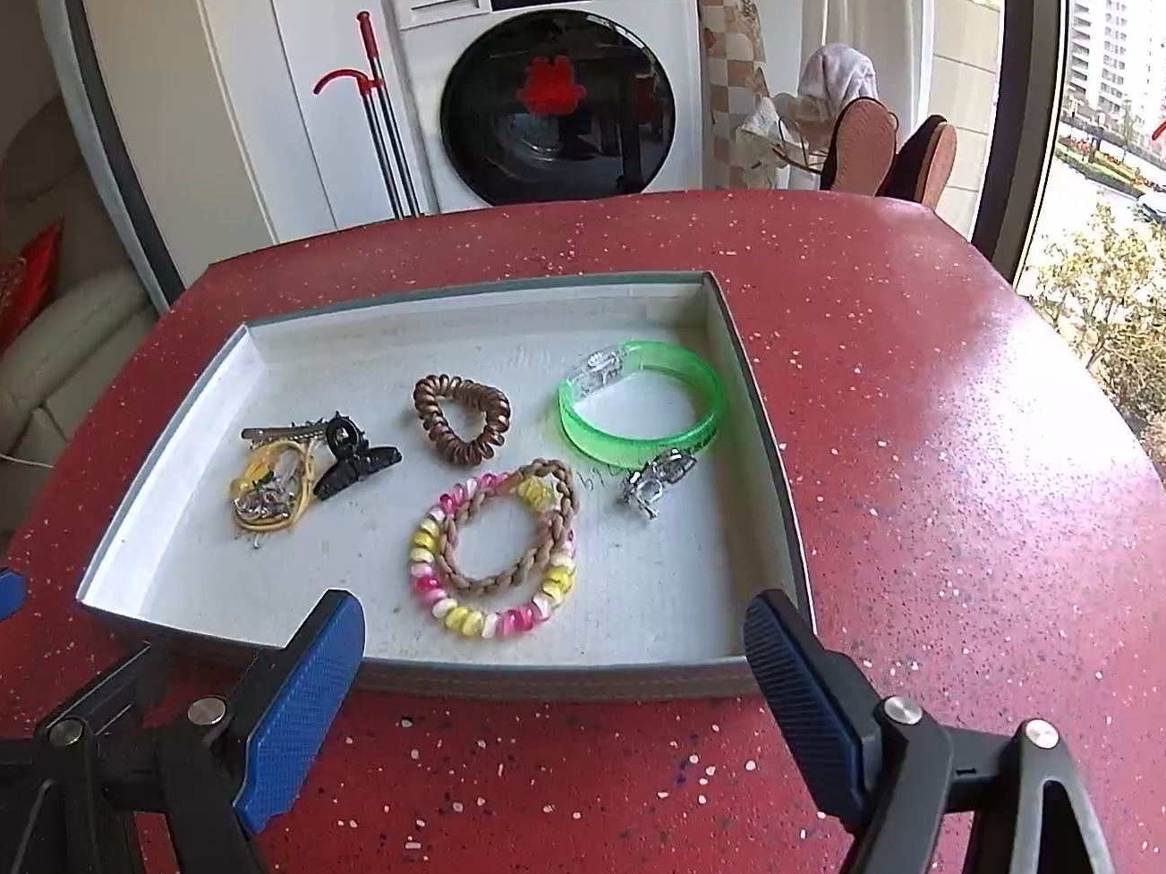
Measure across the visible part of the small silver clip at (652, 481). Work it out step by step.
Actual span: about 2.9 cm
Opposite edges: (633, 507), (678, 449)
Apparent span = sqrt((678 - 633)^2 + (507 - 449)^2) = 73 px
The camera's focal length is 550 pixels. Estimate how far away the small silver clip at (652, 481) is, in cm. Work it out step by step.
Distance = focal length * actual span / apparent span = 550 * 2.9 / 73 = 21.8 cm
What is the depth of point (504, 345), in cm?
30.1
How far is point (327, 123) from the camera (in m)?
0.994
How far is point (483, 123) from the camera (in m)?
1.007
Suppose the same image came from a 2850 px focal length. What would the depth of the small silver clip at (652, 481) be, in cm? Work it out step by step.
Distance = focal length * actual span / apparent span = 2850 * 2.9 / 73 = 113.2 cm
